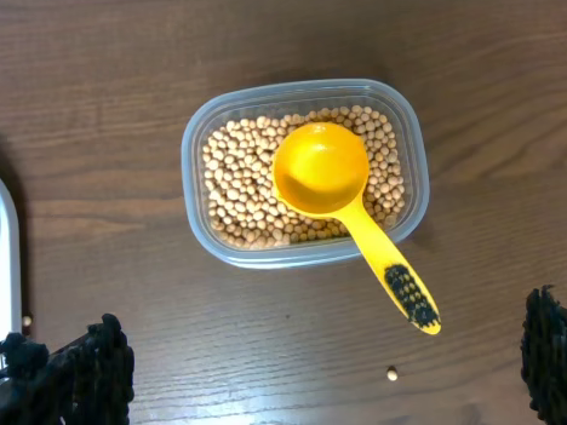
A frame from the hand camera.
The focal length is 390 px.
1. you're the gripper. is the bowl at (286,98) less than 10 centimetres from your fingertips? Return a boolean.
False
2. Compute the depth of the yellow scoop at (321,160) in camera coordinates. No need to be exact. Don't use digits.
Twenty-seven centimetres
